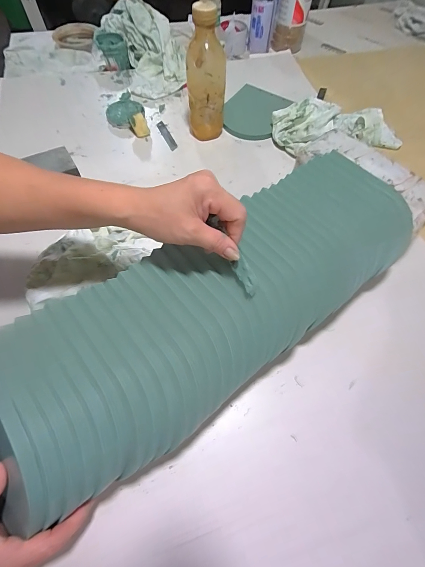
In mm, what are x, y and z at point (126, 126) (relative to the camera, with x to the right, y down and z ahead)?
(-193, -348, 622)

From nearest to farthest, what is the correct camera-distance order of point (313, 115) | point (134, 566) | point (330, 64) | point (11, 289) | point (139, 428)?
point (139, 428)
point (134, 566)
point (11, 289)
point (313, 115)
point (330, 64)

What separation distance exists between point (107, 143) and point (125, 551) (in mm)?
668

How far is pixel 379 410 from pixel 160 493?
0.290 meters

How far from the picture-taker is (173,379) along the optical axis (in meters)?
0.282

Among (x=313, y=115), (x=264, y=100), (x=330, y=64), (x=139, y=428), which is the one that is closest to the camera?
(x=139, y=428)

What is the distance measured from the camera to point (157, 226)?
0.262 m

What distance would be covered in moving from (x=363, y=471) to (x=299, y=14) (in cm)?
105.6

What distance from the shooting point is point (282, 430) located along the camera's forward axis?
0.353m

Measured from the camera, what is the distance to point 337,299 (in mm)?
335

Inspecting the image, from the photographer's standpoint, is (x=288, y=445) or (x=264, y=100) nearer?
(x=288, y=445)

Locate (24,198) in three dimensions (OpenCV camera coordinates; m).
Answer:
(-0.172, -0.078, 0.256)

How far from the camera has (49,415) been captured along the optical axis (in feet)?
0.851

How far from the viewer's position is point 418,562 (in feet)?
0.990

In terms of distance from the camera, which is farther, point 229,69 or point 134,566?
point 229,69

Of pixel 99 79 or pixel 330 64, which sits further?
pixel 330 64

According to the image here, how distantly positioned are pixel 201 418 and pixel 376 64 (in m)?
0.991

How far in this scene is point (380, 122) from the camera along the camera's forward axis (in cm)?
61.2

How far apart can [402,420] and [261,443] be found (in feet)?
0.611

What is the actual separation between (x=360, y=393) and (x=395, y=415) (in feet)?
0.155

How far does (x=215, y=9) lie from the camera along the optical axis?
1.454ft

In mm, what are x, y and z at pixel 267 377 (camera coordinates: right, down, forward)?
(74, 128, 384)

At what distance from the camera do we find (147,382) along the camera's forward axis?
0.276m
